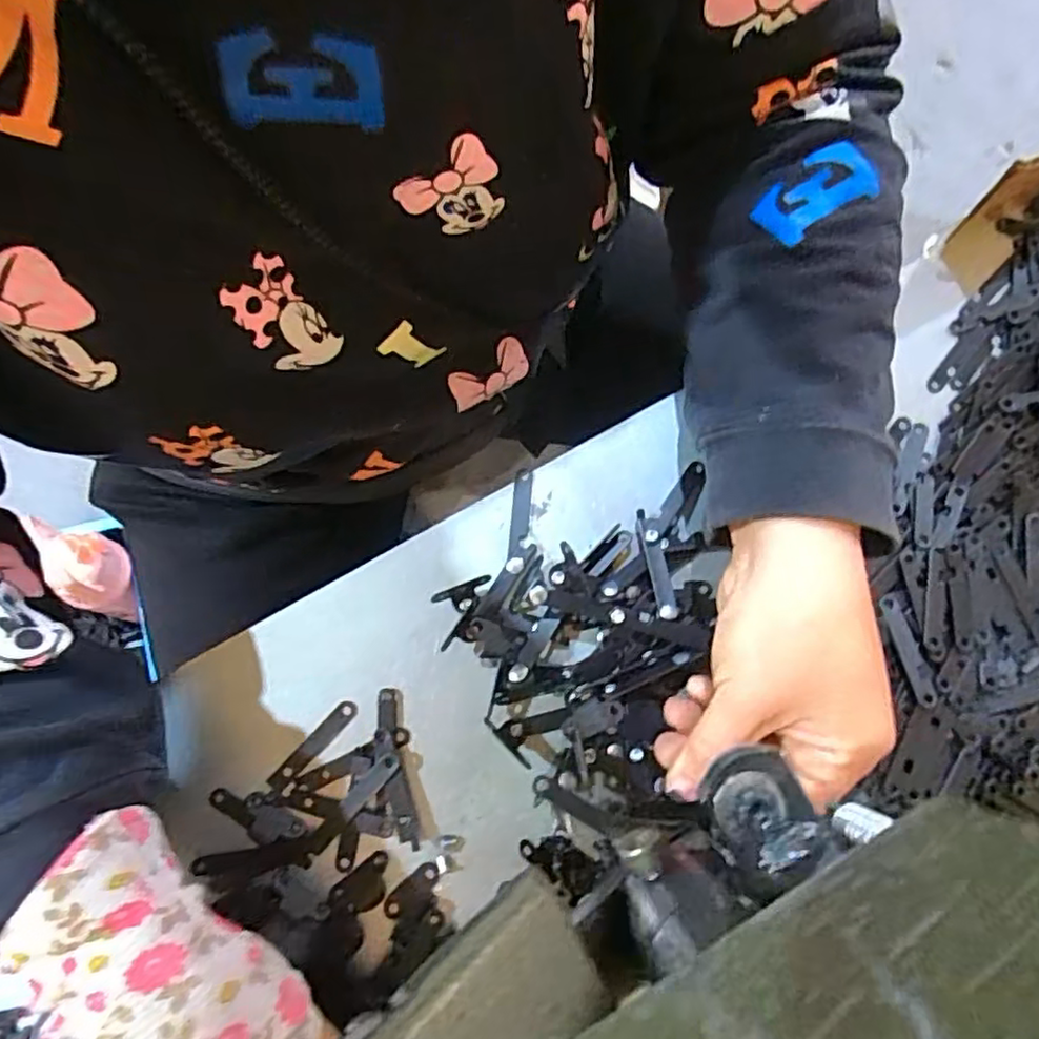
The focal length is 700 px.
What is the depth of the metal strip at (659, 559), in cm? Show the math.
Edge pixels: (641, 511), (671, 620)
Real size ≈ 5.3 cm
Size in the image = √((671 − 641)² + (620 − 511)²) = 113 px
Depth = focal length × real size / size in the image = 700 × 5.3 / 113 = 32.8 cm
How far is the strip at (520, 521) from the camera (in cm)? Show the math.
Edge pixels: (525, 470), (516, 557)
Real size ≈ 4.2 cm
Size in the image = √((525 − 516)² + (557 − 470)²) = 87 px
Depth = focal length × real size / size in the image = 700 × 4.2 / 87 = 33.8 cm
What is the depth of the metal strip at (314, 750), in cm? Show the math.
Edge pixels: (354, 703), (271, 790)
Real size ≈ 5.5 cm
Size in the image = √((354 − 271)² + (790 − 703)²) = 120 px
Depth = focal length × real size / size in the image = 700 × 5.5 / 120 = 32.1 cm
